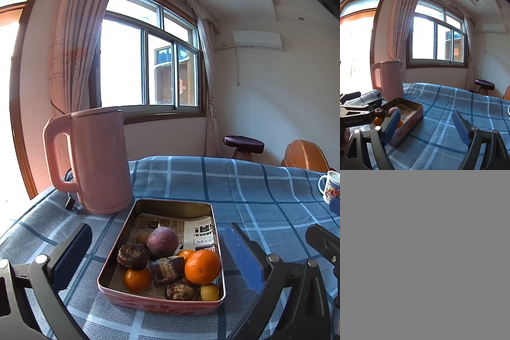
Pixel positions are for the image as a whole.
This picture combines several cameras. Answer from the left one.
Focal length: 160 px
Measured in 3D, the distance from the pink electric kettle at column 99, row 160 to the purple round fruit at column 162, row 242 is 0.202 m.
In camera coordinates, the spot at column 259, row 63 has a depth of 1.802 m.
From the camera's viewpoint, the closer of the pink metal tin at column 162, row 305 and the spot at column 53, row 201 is the pink metal tin at column 162, row 305.
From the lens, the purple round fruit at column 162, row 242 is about 0.208 m away.
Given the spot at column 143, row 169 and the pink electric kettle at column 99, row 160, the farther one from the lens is the spot at column 143, row 169.
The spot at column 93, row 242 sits 0.245 m from the camera.
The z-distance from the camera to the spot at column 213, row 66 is 1.985 m.
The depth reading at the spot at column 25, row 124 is 0.611 m.
